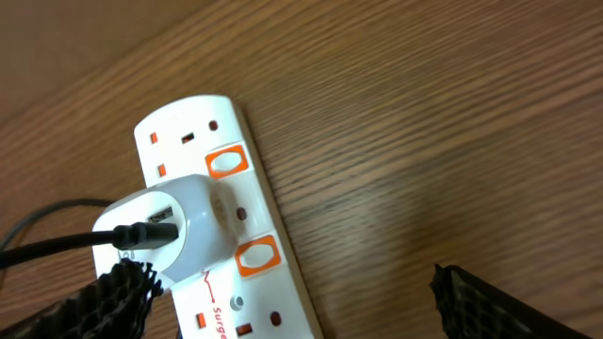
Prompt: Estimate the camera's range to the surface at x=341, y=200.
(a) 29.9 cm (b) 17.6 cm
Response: b

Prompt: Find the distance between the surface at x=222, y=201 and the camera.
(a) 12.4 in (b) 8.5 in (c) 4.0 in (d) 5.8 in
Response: d

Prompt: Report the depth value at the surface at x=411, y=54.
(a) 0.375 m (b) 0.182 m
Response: b

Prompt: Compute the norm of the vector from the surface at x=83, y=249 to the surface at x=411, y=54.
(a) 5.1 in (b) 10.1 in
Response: b

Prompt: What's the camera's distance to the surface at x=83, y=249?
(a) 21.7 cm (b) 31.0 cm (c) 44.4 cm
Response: a

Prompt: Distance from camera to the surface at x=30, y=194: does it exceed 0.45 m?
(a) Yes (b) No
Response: b

